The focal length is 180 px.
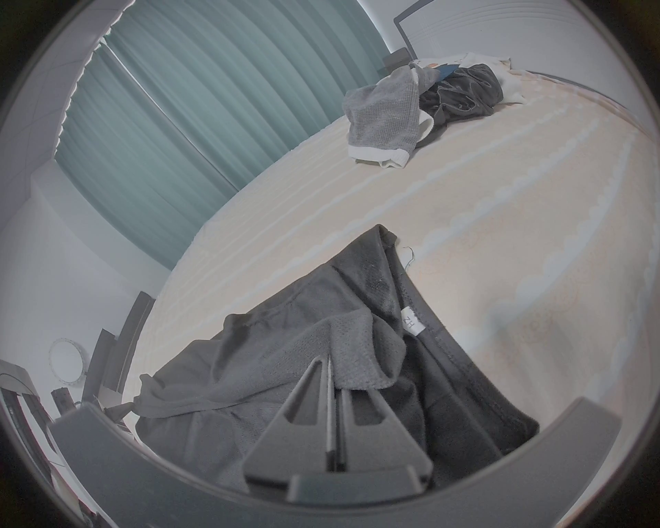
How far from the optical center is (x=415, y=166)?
20.8 cm

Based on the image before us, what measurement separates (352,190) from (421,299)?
19.6 centimetres

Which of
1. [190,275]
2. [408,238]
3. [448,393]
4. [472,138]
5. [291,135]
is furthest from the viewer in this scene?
[291,135]

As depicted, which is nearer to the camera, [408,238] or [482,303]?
[482,303]

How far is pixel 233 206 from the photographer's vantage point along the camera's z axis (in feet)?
2.739

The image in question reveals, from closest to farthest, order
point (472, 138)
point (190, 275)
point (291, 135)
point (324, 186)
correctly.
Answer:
1. point (472, 138)
2. point (324, 186)
3. point (190, 275)
4. point (291, 135)

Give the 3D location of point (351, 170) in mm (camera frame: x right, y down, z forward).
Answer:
(40, -172, 302)

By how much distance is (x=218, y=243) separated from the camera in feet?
1.728

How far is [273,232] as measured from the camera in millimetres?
317

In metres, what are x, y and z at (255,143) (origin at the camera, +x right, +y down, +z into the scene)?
(-0.603, -0.977, 1.199)

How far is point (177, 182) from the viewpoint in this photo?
48.19 inches

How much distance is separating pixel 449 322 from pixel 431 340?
0.65 inches

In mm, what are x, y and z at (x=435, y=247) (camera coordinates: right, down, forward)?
(86, -14, 131)

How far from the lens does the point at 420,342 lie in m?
0.095

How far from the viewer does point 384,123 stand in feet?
0.733

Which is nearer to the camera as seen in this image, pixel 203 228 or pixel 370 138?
pixel 370 138

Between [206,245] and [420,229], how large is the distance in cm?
78.9

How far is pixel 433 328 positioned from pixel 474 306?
0.100 feet

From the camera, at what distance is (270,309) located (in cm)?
17.6

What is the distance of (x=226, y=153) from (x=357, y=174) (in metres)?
1.502

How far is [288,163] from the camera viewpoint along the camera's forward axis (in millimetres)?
680

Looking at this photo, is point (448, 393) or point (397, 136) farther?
point (397, 136)

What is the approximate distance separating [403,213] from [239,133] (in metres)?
1.578
